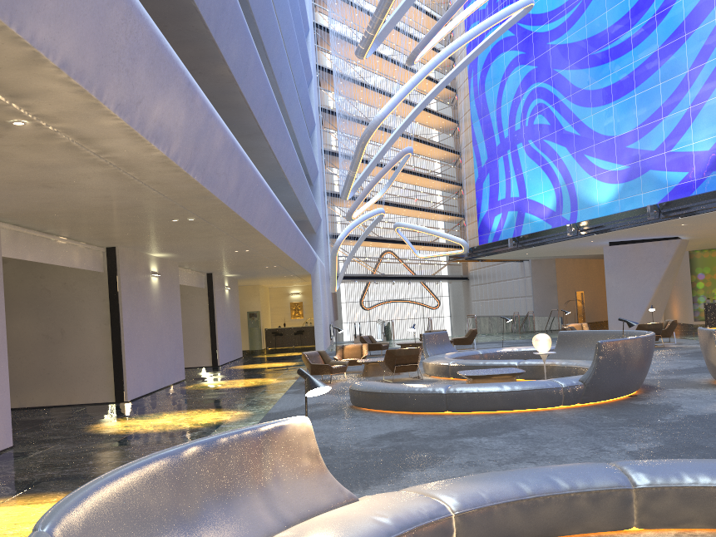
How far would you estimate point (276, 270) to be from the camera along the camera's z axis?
2836cm

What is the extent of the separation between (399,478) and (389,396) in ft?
14.9

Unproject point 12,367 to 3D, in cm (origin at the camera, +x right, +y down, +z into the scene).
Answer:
(-763, 217, 1602)

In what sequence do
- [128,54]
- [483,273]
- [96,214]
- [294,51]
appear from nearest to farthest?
[128,54]
[96,214]
[294,51]
[483,273]

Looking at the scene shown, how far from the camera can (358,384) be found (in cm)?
1262

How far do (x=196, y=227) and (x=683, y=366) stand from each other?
36.0ft

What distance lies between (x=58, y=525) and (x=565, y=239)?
31727mm

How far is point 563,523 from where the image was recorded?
4.94 metres

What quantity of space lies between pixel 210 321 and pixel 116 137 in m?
20.3

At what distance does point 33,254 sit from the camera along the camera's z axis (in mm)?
12640

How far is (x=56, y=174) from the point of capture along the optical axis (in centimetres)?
848

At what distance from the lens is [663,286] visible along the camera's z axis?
3278cm

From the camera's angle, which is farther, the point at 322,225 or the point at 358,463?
the point at 322,225

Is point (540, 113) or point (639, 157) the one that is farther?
point (540, 113)

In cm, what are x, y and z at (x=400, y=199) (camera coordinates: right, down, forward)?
(300, -485, 5269)

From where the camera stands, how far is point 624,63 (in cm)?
2963

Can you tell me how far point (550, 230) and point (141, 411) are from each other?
22386 millimetres

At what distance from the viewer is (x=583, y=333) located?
15103 mm

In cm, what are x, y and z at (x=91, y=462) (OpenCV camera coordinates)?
(-332, 242, 900)

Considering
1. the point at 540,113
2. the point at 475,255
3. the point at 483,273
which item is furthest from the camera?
the point at 483,273

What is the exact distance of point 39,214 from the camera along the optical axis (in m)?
11.2

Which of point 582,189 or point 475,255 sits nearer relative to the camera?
point 582,189

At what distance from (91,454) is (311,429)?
19.5ft
